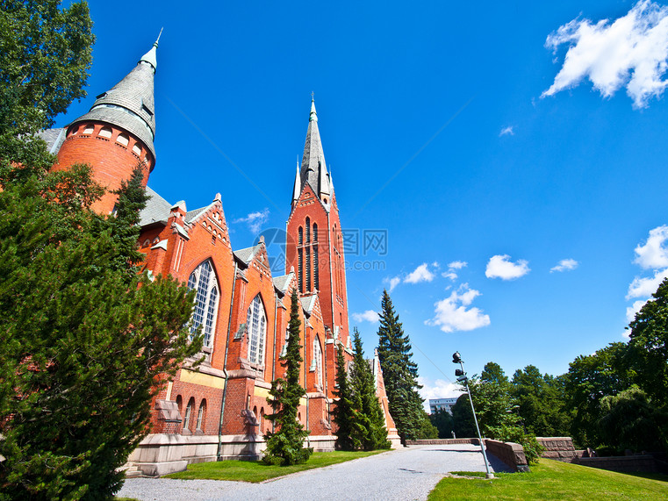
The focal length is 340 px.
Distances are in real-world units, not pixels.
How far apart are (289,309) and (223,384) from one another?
11.2 metres

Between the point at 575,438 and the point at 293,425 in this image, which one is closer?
the point at 293,425

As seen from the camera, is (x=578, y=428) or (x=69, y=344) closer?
(x=69, y=344)

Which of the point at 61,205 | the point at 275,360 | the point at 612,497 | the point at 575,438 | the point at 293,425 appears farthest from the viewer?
the point at 575,438

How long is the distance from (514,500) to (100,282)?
1013 cm

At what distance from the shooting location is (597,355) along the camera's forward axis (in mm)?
37328

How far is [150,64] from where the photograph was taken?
27.0 m

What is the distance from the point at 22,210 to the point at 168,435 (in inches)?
397

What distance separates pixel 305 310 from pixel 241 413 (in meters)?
16.0

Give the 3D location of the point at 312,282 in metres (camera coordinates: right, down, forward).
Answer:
(-2.71, 3.99, 41.61)

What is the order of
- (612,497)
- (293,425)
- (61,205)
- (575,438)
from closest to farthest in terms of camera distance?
1. (612,497)
2. (61,205)
3. (293,425)
4. (575,438)

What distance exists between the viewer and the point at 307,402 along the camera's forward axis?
27.8m

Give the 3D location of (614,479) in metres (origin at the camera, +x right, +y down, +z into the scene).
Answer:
(9.91, 8.14, 12.49)

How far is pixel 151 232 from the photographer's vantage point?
695 inches

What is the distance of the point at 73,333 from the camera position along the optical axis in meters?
6.12

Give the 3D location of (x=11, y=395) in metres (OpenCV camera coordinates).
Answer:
(-4.99, 2.24, 5.04)

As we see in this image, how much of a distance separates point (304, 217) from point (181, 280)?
2984 centimetres

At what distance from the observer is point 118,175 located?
20.1 metres

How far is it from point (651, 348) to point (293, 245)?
34784 millimetres

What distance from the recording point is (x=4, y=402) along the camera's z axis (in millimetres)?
4762

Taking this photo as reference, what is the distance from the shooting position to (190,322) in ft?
31.3

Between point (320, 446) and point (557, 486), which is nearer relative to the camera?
point (557, 486)

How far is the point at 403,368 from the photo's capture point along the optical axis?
48.1 metres
